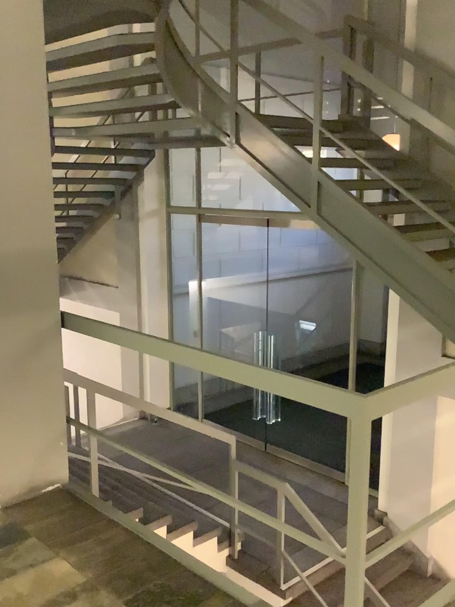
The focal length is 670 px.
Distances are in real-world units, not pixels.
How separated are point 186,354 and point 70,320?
0.87 m

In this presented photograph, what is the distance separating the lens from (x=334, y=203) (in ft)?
15.1

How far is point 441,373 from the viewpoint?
7.39 feet

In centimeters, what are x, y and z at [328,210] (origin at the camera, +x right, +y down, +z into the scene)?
(71, -65, 466)

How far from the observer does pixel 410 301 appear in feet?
14.1

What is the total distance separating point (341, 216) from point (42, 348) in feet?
7.50

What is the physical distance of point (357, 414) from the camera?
2.05 metres

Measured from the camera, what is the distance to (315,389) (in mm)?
2130

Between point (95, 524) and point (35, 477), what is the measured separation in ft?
1.59

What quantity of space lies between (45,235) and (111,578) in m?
1.55

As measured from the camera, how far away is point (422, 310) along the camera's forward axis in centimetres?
424

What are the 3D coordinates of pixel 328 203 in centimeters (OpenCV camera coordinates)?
(70, -69, 465)

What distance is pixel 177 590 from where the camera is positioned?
2492mm

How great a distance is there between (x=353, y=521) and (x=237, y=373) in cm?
63

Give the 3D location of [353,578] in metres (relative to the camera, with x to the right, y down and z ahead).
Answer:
(0.40, 0.87, 2.09)

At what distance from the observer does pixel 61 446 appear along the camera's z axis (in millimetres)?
3414

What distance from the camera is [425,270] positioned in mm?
4227
